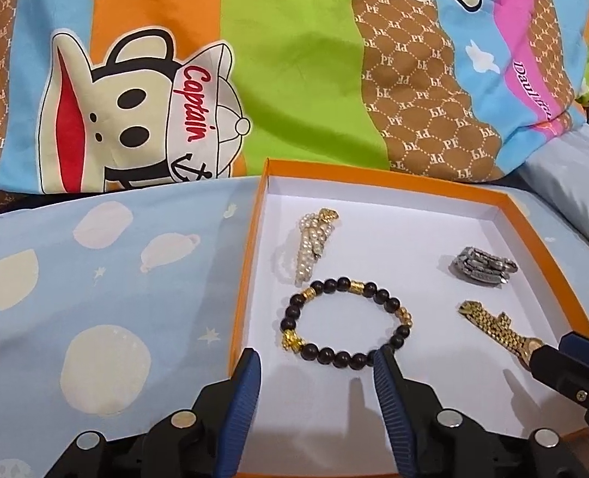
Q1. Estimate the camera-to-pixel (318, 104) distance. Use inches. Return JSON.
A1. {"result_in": 12.4}

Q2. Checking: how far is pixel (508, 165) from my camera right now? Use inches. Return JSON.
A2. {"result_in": 13.1}

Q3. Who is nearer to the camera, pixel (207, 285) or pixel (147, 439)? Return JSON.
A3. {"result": "pixel (147, 439)"}

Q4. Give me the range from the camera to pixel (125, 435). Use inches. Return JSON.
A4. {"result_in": 4.5}

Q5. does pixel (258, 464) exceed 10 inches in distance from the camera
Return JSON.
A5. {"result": false}

